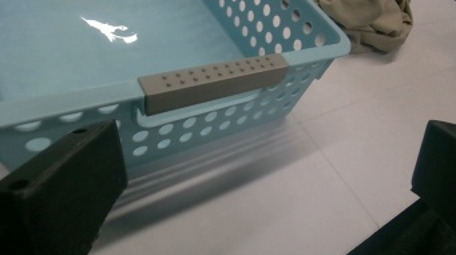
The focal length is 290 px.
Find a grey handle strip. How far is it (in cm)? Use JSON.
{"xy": [211, 82], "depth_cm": 13.2}
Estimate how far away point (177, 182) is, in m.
0.191
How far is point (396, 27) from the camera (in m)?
0.336
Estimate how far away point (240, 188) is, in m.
0.202
